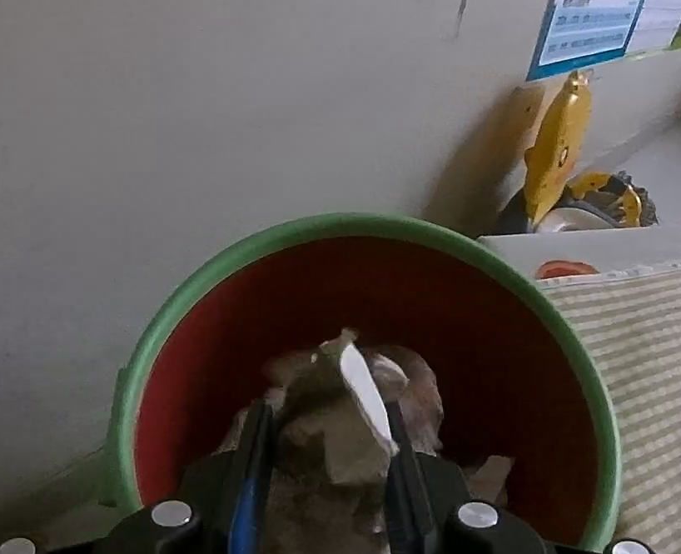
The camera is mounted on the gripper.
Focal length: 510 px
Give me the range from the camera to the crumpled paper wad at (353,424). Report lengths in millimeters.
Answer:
The crumpled paper wad at (353,424) appears at a camera distance of 93 mm.
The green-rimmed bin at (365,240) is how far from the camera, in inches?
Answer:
The range from the camera to the green-rimmed bin at (365,240) is 11.6 in.
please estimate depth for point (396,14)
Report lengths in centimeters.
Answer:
The camera is separated from point (396,14) by 42.4 cm.
